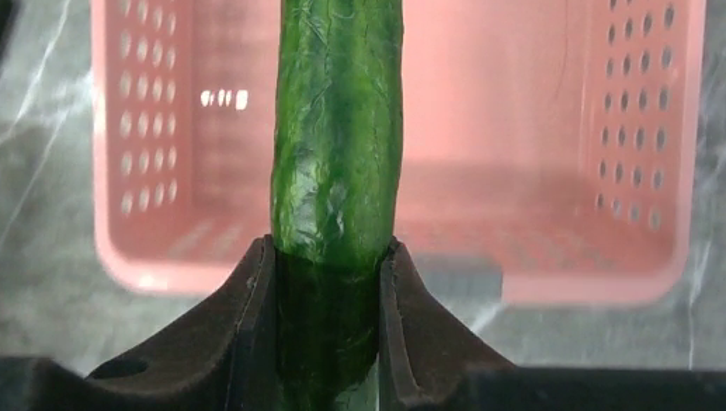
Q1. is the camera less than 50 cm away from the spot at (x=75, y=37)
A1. Yes

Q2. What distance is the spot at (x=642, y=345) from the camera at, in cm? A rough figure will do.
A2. 31 cm

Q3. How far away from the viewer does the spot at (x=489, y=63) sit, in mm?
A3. 286 mm

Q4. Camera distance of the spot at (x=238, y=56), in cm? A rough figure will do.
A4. 29 cm

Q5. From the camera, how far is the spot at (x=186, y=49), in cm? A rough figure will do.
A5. 28 cm

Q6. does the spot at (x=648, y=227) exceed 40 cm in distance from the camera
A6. No

